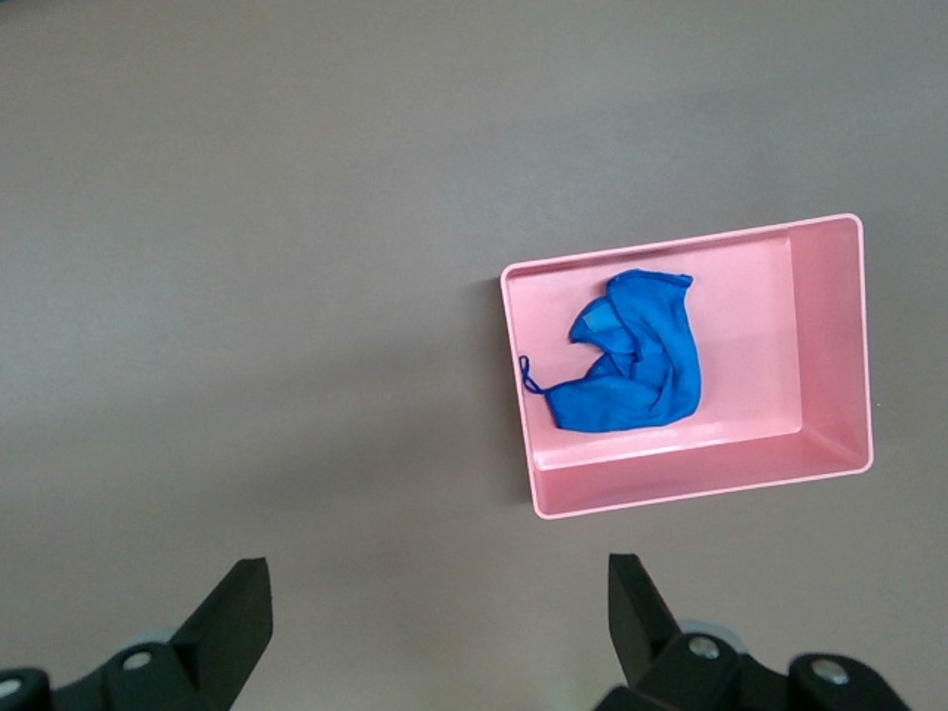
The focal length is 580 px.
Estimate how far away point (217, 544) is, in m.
0.663
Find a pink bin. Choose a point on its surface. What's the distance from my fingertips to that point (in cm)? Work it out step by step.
Where the fingertips would meet: pixel (439, 566), depth ≈ 16.4 cm
Pink bin: pixel (775, 302), depth ≈ 61.0 cm
Ahead = object depth - fingertip depth = 61.0 - 16.4 = 44.6 cm
Right of the fingertips ≈ 33.0 cm
Down from the fingertips ≈ -11.9 cm
Total distance = √(ahead² + right² + down²) = √(44.6² + 33.0² + (-11.9)²) = 56.7 cm
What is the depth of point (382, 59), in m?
0.570
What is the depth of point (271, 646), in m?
0.686
